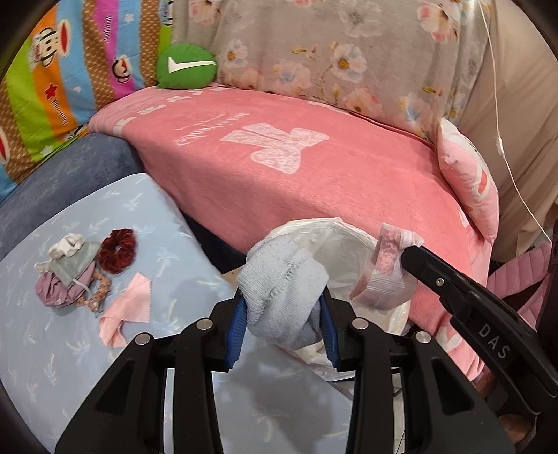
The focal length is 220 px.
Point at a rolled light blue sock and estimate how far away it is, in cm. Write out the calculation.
Location: (279, 276)
Opposite edges: (238, 286), (320, 296)
Size in pixels = sqrt((320 - 238)^2 + (296 - 286)^2) = 83 px
Real size ≈ 3.8 cm
Distance = focal length * real size / size in pixels = 220 * 3.8 / 83 = 10.1 cm
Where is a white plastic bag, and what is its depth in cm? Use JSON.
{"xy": [352, 244], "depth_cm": 38.8}
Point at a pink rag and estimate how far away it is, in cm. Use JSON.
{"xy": [129, 307], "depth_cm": 21.6}
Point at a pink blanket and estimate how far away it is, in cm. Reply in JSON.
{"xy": [313, 168], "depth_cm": 44.9}
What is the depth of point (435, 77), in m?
0.523
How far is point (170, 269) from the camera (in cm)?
27.9
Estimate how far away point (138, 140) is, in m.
0.512
